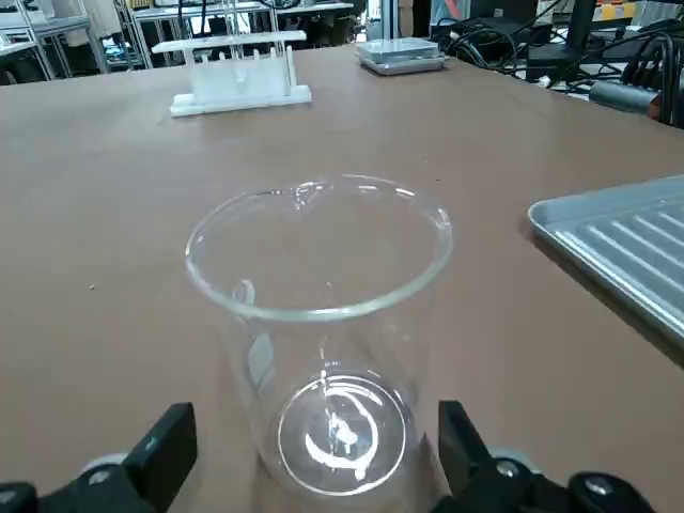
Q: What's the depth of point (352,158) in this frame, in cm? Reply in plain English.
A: By my estimate, point (352,158) is 44.5 cm from the camera.
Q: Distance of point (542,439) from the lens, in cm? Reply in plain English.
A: The depth at point (542,439) is 16.8 cm.
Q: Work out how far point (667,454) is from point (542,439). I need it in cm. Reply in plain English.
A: The distance of point (667,454) from point (542,439) is about 4.5 cm.
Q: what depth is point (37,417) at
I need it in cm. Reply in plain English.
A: The image puts point (37,417) at a depth of 19.3 cm.
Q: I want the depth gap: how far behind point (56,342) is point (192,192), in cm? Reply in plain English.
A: How much farther point (192,192) is than point (56,342) from the camera: 16.5 cm.
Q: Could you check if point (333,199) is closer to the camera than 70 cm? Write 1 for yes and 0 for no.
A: 1
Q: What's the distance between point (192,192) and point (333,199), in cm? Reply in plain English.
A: A straight line from point (192,192) to point (333,199) would be 14.6 cm long.
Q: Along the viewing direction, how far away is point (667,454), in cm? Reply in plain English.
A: Point (667,454) lies at roughly 15.9 cm from the camera.
